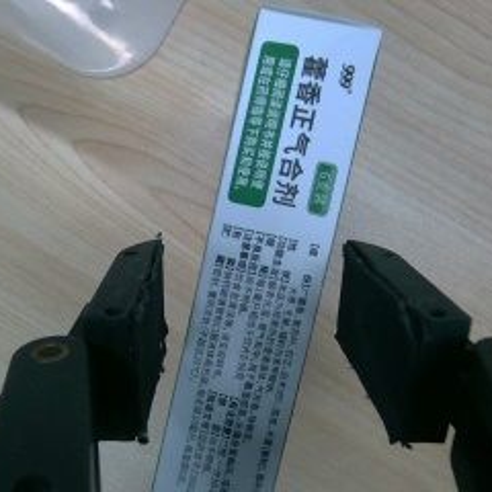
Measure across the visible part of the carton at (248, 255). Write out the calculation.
True size ≈ 2.2 cm
Endpoints: (206, 246), (324, 272)
Size in the image = √((324 - 206)² + (272 - 246)²) = 121 px
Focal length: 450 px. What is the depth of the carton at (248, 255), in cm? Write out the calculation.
Depth = focal length · true size / size in the image = 450 · 2.2 / 121 = 8.2 cm
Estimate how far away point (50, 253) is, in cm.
19.4
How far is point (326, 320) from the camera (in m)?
0.193
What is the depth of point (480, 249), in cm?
18.9
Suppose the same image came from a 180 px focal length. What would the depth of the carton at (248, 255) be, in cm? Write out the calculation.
Depth = focal length · true size / size in the image = 180 · 2.2 / 121 = 3.3 cm
